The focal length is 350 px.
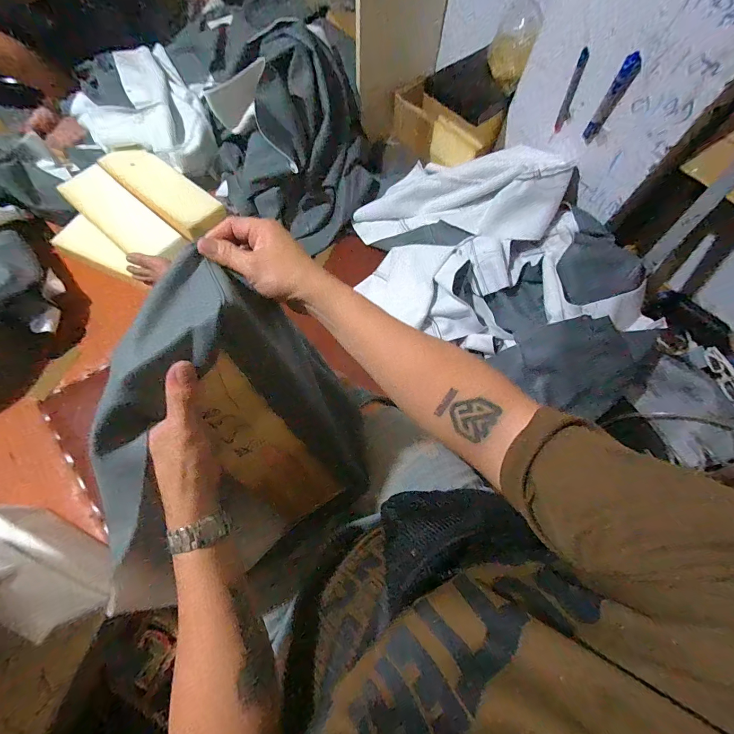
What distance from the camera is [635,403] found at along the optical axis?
2.676 feet

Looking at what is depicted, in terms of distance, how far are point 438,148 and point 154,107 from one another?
724 millimetres

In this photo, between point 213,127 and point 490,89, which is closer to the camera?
point 490,89

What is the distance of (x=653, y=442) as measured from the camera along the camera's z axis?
788mm

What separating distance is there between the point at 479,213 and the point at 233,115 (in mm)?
656

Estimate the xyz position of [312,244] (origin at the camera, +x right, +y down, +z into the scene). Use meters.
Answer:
(-0.158, -0.354, 1.015)

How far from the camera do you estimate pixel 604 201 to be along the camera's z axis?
706 mm

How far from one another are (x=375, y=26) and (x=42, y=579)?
1334 mm

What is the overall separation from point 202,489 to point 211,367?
0.113 meters

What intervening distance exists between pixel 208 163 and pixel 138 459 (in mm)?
957

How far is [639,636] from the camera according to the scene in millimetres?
190

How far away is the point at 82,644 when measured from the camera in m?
0.571

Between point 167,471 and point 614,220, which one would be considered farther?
point 614,220

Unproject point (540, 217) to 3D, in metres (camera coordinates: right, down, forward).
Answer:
(0.354, -0.305, 0.720)

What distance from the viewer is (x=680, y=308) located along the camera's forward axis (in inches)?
33.01

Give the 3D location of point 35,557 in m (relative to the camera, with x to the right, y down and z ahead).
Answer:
(-0.549, 0.316, 0.583)

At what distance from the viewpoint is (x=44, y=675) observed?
52.6 cm

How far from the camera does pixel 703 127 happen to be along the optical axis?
57.8 centimetres

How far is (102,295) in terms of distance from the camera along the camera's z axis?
0.915m

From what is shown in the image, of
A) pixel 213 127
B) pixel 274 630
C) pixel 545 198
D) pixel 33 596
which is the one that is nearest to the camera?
pixel 274 630

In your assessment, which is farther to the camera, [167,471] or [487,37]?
[487,37]

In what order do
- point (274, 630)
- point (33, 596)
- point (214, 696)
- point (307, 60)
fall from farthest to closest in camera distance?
1. point (307, 60)
2. point (33, 596)
3. point (274, 630)
4. point (214, 696)

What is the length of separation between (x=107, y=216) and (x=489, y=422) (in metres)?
1.030
